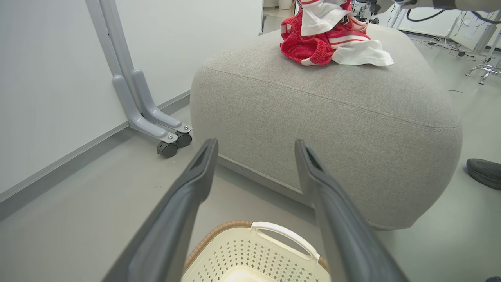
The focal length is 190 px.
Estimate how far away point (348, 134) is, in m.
0.32
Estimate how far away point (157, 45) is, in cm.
67.7
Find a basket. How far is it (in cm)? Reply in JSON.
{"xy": [237, 255], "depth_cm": 36.5}
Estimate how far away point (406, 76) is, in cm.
35.0
